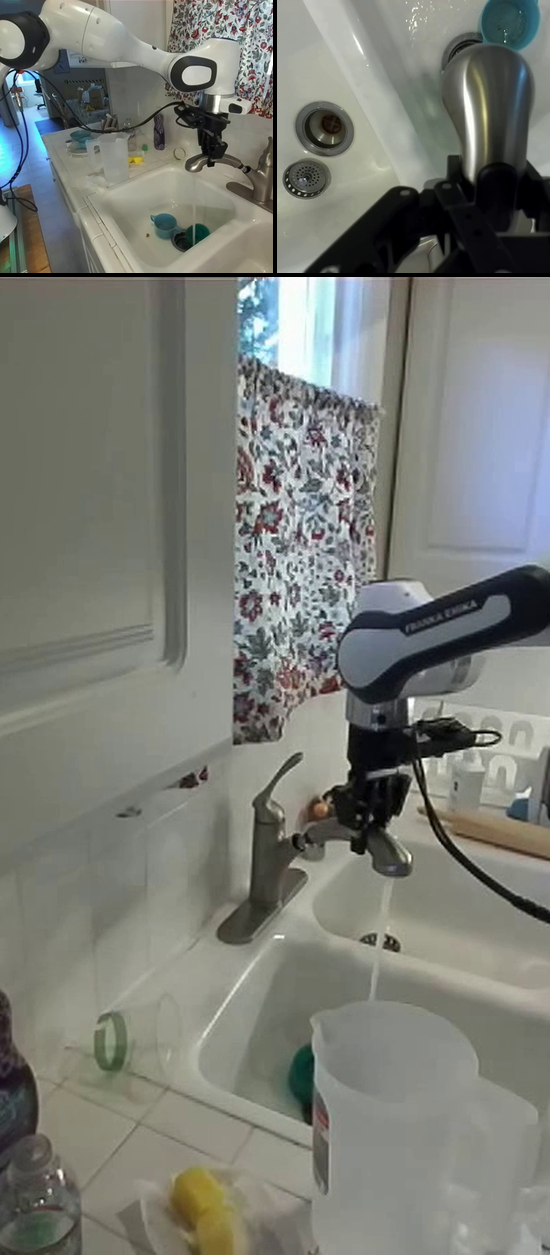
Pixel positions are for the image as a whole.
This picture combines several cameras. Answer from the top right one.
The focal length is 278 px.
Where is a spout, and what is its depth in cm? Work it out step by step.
Pixel: (488, 105)
Edges: (477, 43), (504, 162)
Size in pixels = sqrt((504 - 477)^2 + (162 - 43)^2) = 122 px
Actual size ≈ 6.6 cm
Distance from the camera = focal length * actual size / size in pixels = 278 * 6.6 / 122 = 15.0 cm
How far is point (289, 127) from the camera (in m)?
0.548
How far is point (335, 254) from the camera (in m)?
0.086
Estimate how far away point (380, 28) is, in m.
0.431
